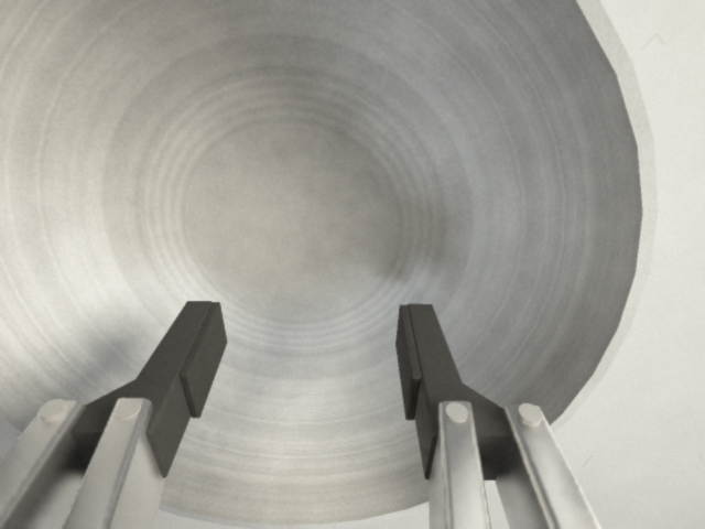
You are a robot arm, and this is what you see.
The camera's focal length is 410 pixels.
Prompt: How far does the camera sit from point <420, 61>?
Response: 105 millimeters

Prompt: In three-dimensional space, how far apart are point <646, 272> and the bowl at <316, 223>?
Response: 92 millimeters

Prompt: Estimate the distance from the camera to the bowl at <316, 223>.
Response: 138 millimeters

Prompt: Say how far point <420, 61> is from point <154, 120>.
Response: 77 millimeters

